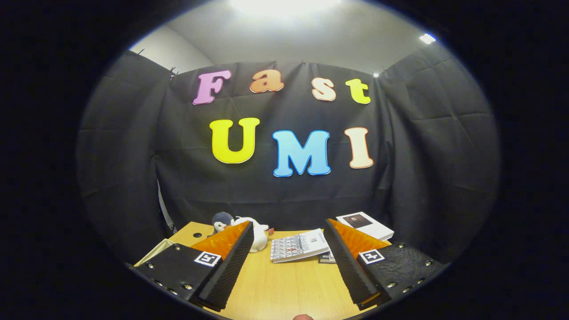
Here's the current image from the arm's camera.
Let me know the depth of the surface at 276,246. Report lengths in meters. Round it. Maybe 0.54 meters.
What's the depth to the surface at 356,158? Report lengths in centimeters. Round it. Approximately 88 centimeters.
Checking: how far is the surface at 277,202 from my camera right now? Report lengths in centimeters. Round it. Close to 88 centimeters.
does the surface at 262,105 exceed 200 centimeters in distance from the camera No.
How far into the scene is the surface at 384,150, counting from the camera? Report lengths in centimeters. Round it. It's 86 centimeters away.
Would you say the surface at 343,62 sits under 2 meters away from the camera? Yes.
